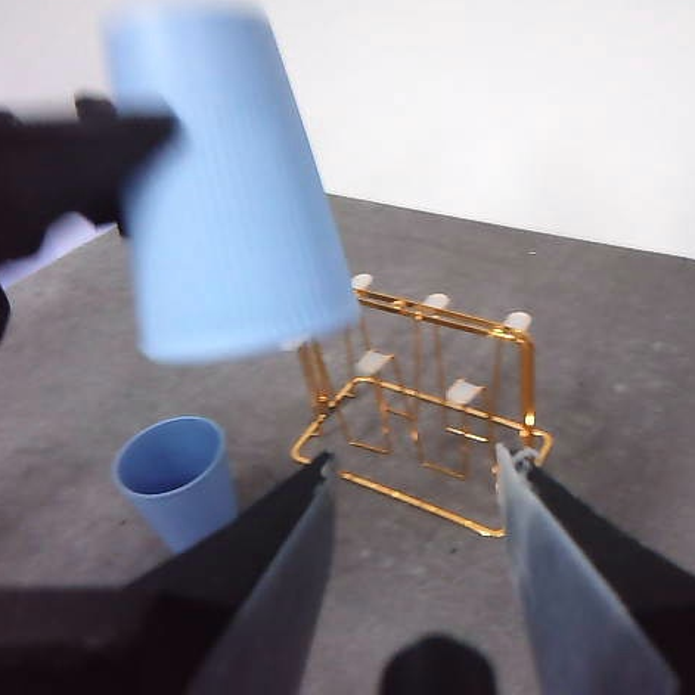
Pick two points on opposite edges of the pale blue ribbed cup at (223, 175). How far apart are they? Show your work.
Physical span ≈ 7.2 cm
Edges: (129, 186), (314, 166)
Span in the image = √((314 - 129)² + (186 - 166)²) = 186 px
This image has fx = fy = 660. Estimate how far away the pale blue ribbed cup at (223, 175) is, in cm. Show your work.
Depth = focal length · physical span / span in the image = 660 · 7.2 / 186 = 25.5 cm
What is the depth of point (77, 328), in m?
0.833
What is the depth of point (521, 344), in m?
0.497
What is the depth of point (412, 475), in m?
0.615
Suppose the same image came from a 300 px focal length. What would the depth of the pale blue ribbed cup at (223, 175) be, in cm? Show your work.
Depth = focal length · physical span / span in the image = 300 · 7.2 / 186 = 11.6 cm
